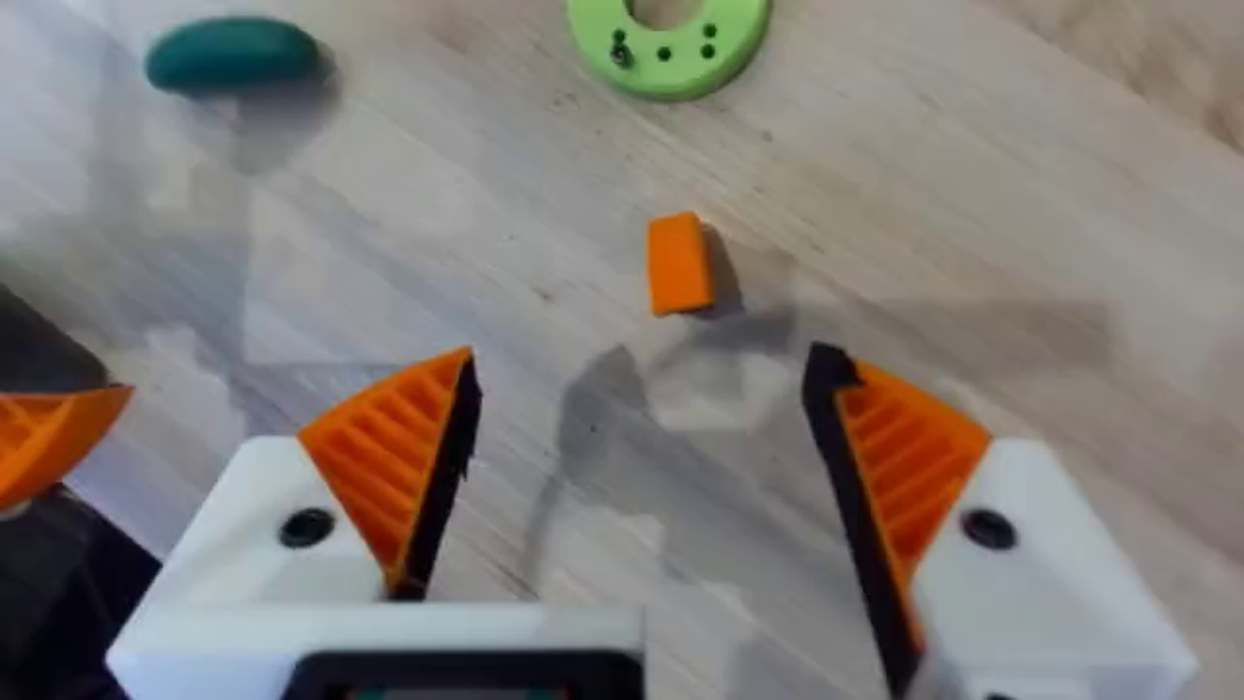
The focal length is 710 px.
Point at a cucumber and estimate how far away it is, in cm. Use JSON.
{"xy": [222, 55], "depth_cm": 33.4}
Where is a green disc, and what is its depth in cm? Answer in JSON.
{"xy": [667, 65], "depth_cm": 30.8}
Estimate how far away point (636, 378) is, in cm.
33.5
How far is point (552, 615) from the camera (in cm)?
11.5
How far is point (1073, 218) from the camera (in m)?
0.301
